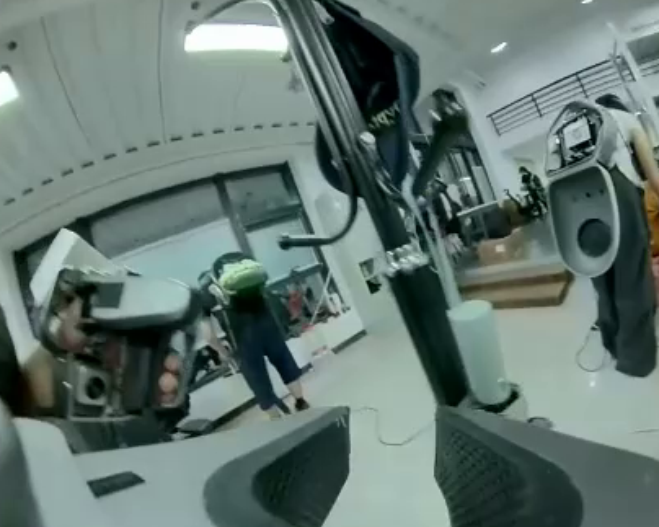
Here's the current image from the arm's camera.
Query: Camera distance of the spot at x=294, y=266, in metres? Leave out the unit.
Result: 3.40
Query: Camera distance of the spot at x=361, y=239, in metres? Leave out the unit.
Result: 3.00
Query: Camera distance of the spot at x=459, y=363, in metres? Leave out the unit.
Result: 0.23
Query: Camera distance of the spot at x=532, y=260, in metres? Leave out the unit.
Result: 2.25
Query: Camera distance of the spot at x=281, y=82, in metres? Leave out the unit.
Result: 2.29
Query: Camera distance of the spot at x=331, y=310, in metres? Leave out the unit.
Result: 3.32
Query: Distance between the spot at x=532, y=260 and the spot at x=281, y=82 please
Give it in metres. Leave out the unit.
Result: 3.38
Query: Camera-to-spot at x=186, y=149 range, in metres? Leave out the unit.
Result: 2.62
